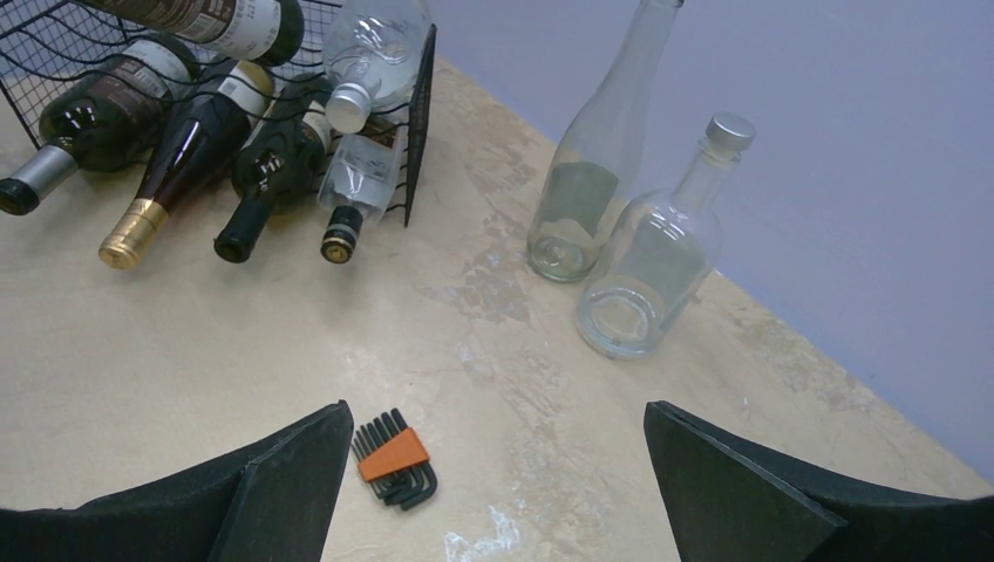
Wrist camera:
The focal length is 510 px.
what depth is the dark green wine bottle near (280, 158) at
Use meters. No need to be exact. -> 0.49
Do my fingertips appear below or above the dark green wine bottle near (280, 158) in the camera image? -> below
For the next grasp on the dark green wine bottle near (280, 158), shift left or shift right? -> left
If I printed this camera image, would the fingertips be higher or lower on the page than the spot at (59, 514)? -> higher
